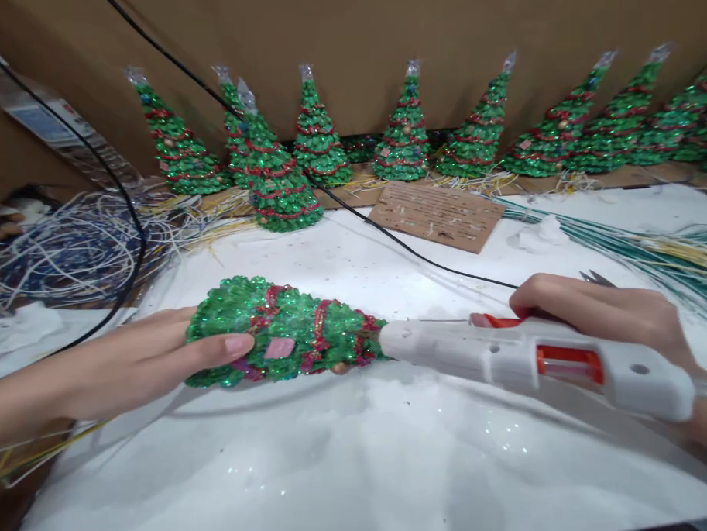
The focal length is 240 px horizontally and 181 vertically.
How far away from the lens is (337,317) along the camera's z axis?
175 mm

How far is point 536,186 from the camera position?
39.4 centimetres

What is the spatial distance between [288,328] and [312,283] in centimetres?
12.3

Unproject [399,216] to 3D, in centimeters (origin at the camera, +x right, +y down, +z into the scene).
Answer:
(6.6, -9.4, 34.5)

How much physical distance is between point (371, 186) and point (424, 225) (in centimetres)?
14.7

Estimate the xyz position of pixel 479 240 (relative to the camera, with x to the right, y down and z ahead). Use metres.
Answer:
(0.162, -0.044, 0.307)

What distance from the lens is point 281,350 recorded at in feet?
0.491

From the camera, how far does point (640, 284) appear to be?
0.816ft

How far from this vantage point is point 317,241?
330 mm

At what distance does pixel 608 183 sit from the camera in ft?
1.305

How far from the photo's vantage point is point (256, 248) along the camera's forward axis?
325 millimetres

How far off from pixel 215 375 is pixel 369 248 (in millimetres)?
229

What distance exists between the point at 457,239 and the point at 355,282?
15.4 cm

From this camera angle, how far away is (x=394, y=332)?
0.135m

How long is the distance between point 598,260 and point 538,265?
2.64 inches

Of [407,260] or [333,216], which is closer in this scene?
[407,260]

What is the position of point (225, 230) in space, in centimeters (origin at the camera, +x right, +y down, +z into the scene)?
(-17.9, -6.7, 34.6)

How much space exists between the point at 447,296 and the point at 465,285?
29mm

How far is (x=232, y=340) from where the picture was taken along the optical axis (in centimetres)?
13.3
